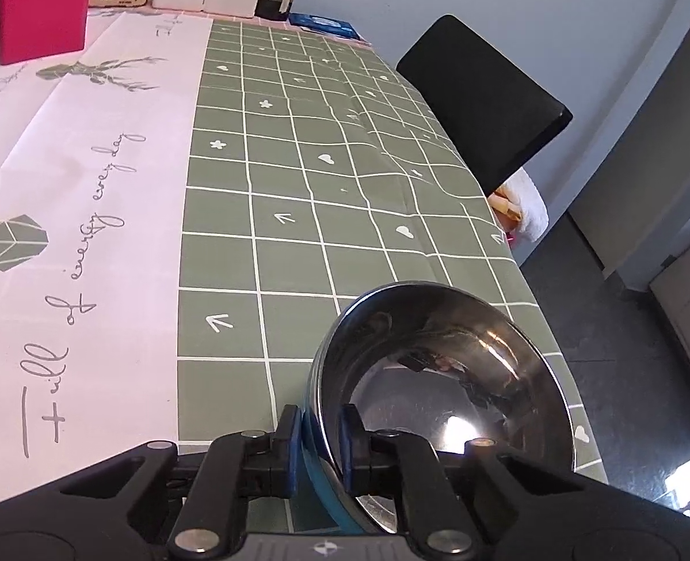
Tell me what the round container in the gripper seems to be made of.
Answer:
Shiny metal, probably stainless steel
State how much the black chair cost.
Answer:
Can't tell its price from a photo
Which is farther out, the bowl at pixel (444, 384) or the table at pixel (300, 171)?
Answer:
The table sits farther back.
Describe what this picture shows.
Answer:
A black gripper holds the rim of a shiny metal bowl on a table covered with a green and white patterned cloth, with a black chair beside it.
